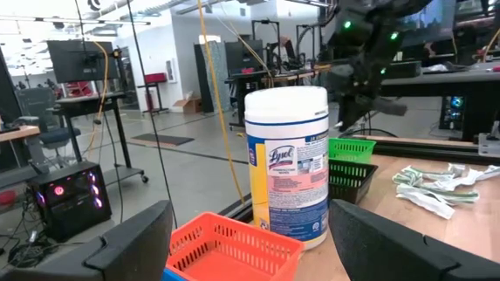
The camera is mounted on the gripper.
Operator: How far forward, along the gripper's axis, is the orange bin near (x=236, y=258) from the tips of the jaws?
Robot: 0.212m
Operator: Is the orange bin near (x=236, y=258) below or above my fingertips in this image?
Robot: below
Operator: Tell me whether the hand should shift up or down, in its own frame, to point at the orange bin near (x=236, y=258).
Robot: down
